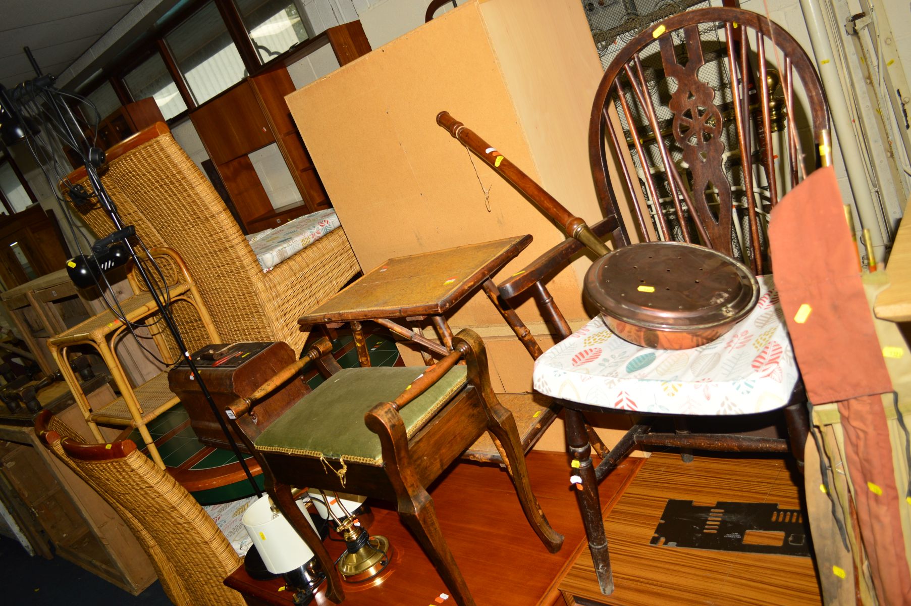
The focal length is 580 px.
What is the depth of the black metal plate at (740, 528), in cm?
135.5
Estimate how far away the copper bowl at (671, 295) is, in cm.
108.7
